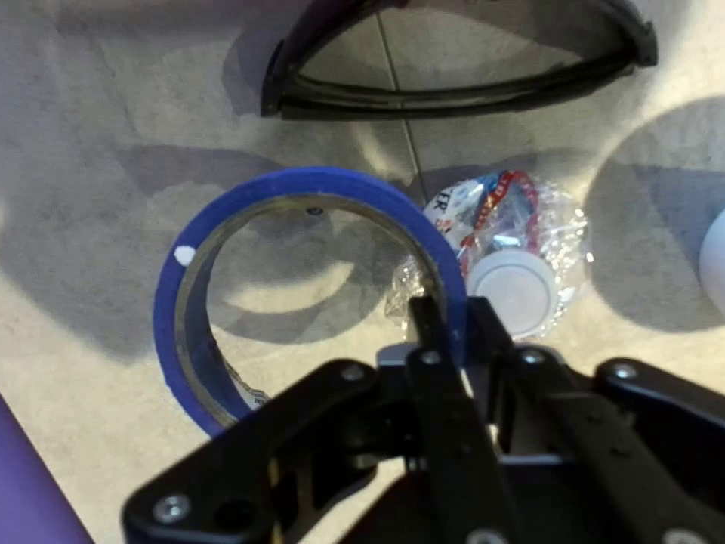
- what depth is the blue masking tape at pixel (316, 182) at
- About 15.7 centimetres from the camera.
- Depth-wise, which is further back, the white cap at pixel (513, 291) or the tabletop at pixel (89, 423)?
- The tabletop is further away.
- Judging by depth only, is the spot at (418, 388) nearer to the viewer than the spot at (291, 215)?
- yes
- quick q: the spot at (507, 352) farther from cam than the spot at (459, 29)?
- no
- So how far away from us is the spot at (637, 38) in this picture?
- About 18.2 centimetres.
